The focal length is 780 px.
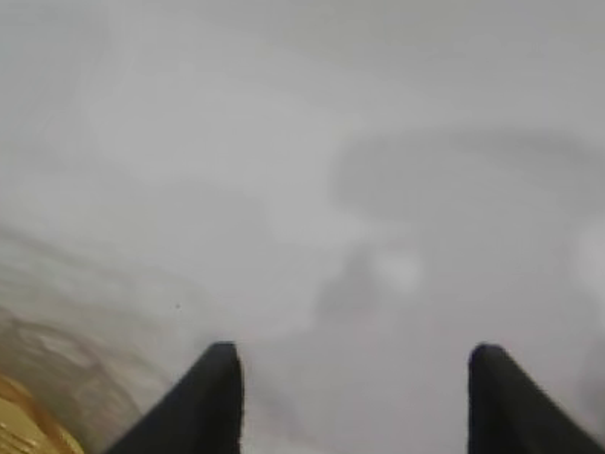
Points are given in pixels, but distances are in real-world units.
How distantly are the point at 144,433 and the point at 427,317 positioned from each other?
186 mm

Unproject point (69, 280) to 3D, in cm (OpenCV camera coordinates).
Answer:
(-8.6, 2.0, 30.2)

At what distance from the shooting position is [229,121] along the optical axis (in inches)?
11.51

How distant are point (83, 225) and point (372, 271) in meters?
0.111

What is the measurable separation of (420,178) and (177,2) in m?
0.116

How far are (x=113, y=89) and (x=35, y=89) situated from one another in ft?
0.105

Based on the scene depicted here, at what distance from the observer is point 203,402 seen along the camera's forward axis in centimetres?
10.1

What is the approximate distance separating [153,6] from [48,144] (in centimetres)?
6.6

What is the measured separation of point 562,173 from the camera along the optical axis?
0.263m

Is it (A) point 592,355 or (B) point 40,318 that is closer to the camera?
(A) point 592,355

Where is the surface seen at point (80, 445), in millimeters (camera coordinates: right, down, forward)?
(-75, 74, 277)

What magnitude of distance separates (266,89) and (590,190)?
0.398ft

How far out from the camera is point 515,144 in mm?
268

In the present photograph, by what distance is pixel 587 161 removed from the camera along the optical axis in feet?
0.858

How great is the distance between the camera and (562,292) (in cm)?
26.0

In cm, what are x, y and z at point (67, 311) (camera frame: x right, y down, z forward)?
(-8.7, 3.1, 30.1)

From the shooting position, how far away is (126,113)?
30.2 centimetres

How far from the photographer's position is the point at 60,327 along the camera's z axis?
301mm

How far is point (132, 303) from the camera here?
11.63 inches
